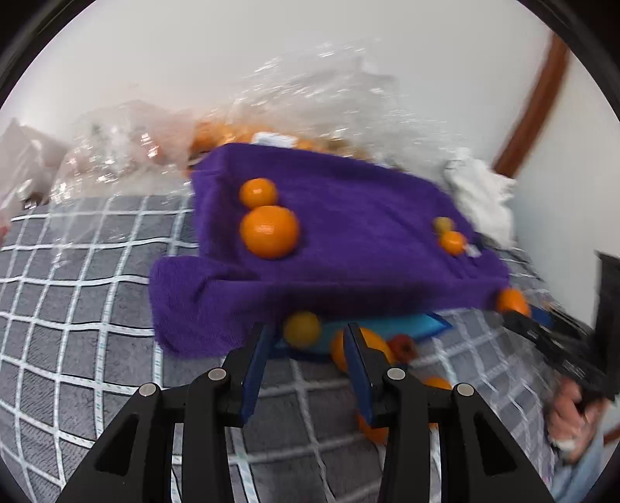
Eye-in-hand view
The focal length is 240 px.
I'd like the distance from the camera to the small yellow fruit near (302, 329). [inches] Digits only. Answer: 5.4
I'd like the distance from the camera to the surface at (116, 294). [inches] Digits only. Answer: 5.1
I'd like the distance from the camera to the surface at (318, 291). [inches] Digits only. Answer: 5.5
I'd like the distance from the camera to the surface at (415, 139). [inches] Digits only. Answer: 14.8
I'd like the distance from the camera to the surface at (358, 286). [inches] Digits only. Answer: 5.8
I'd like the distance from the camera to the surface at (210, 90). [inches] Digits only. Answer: 10.8
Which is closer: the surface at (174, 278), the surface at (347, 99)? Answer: surface at (174, 278)
